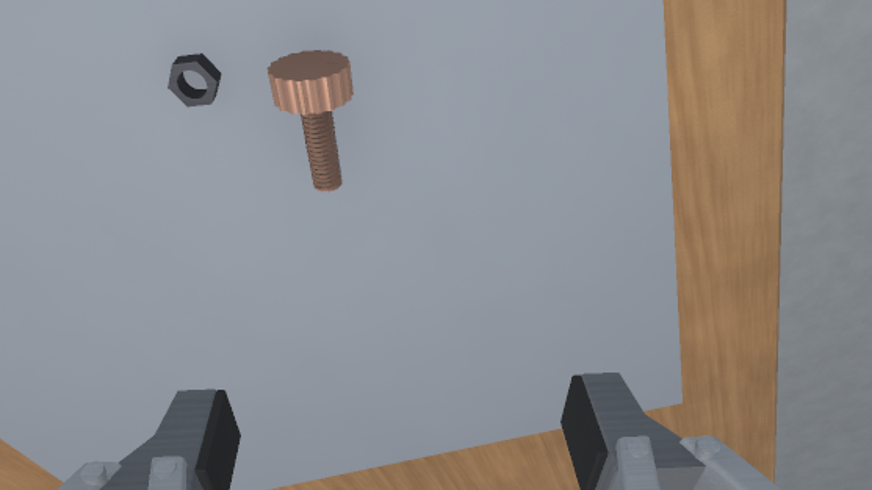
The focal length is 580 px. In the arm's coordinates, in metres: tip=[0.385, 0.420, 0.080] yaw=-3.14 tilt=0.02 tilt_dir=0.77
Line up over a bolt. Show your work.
Bolt: at (315, 93)
Where the gripper would land: (395, 159)
Error right in the picture ≈ -0.026 m
Error up in the picture ≈ 0.041 m
Picture right, in the arm's axes = (cos(yaw), sin(yaw)) = (cos(-3.14), sin(-3.14)) = (-1.000, -0.002)
Picture up, in the arm's axes = (-sin(yaw), cos(yaw)) = (0.002, -1.000)
Move = error right × picture right + error up × picture up = -0.026 × (-1.000, -0.002) + 0.041 × (0.002, -1.000) = (0.026, -0.041) m
Target = tip + move = (0.385, 0.420) + (0.026, -0.041) = (0.411, 0.379) m
Distance to move = √(0.026² + (-0.041)²) = 0.049 m
Already lined up (within 0.02 m)? 0.049 ≥ 0.02, so no
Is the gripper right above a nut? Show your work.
Nut: at (188, 91)
Where the gripper would land: (395, 159)
Error right in the picture ≈ -0.077 m
Error up in the picture ≈ 0.033 m
Picture right, in the arm's axes = (cos(yaw), sin(yaw)) = (cos(-3.14), sin(-3.14)) = (-1.000, -0.002)
Picture up, in the arm's axes = (-sin(yaw), cos(yaw)) = (0.002, -1.000)
Move = error right × picture right + error up × picture up = -0.077 × (-1.000, -0.002) + 0.033 × (0.002, -1.000) = (0.077, -0.033) m
Target = tip + move = (0.385, 0.420) + (0.077, -0.033) = (0.462, 0.387) m
Distance to move = √(0.077² + (-0.033)²) = 0.084 m
Lined up (within 0.02 m)? 0.084 ≥ 0.02, so no
